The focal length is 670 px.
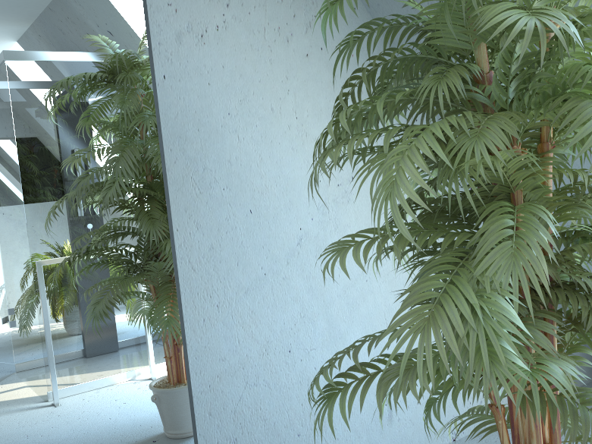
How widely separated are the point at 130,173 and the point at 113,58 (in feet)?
1.18

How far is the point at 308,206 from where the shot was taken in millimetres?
2454

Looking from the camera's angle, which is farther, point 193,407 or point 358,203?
point 358,203

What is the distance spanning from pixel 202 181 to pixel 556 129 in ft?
3.80

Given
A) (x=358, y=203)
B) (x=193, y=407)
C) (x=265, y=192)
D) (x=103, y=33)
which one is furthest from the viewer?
(x=358, y=203)

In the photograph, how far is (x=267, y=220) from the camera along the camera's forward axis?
2.36 meters

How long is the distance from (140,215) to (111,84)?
1.36 feet

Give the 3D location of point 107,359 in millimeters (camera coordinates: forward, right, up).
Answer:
(2075, -575, -418)

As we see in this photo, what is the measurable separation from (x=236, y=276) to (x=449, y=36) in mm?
1166

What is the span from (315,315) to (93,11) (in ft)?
4.16

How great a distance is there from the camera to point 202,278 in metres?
2.23

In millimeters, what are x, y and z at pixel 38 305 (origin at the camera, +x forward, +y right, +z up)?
(1968, -743, -240)

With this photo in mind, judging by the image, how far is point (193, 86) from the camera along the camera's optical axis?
2.21 meters

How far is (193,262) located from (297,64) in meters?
0.81

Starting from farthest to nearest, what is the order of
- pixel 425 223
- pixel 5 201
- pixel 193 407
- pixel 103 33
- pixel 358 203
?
pixel 358 203, pixel 193 407, pixel 103 33, pixel 5 201, pixel 425 223

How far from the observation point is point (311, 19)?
2469 millimetres

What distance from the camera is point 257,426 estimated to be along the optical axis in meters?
2.33

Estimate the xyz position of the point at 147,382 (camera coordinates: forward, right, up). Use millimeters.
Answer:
(2142, -468, -504)

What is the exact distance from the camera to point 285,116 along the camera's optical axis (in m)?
2.40

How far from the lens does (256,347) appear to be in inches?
91.9

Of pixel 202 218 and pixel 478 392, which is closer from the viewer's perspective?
pixel 478 392

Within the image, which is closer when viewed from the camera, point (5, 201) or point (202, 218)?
point (5, 201)

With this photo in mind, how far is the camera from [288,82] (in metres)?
2.41
